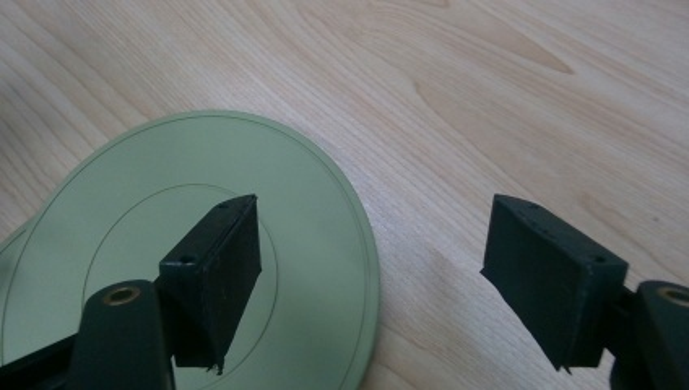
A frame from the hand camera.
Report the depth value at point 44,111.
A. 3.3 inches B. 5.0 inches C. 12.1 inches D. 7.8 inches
D
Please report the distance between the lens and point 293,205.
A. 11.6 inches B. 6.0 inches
B
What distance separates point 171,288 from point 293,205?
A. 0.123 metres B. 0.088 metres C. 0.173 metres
B
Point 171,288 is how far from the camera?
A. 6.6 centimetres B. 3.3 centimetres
A
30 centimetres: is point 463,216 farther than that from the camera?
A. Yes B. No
B
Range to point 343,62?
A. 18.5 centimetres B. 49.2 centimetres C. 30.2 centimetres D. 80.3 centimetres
A
